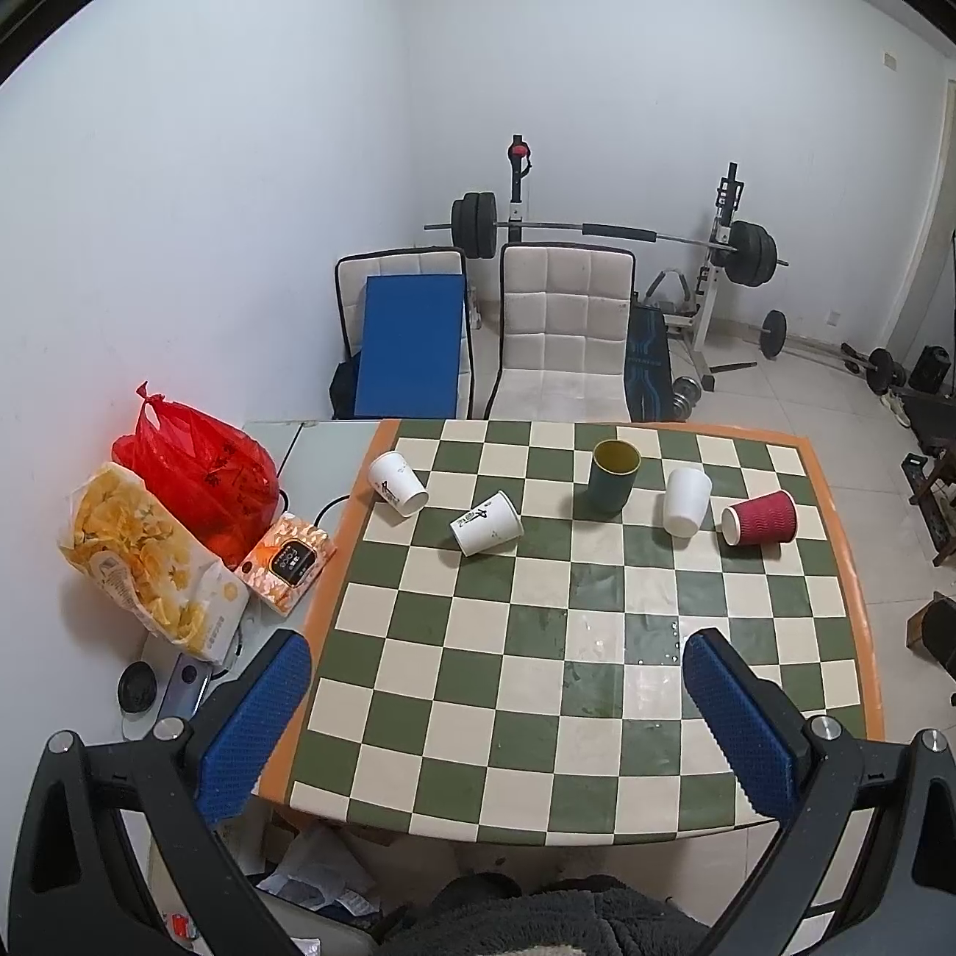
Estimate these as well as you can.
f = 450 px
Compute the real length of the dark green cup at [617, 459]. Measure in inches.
4.6 inches
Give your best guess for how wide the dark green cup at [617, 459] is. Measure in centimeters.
6.6 centimeters
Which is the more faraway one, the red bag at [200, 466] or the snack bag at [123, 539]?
the red bag
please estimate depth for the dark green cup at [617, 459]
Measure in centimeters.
66.0 centimeters
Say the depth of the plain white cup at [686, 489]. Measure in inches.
25.0 inches
